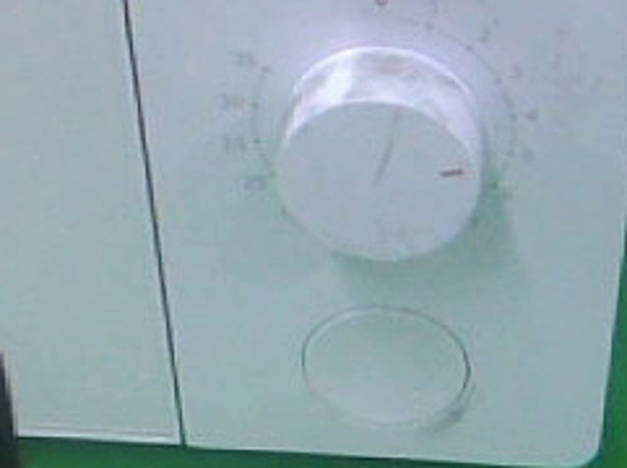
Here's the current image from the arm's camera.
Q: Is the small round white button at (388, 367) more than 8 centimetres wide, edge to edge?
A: No
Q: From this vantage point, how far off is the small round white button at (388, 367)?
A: Approx. 27.1 centimetres
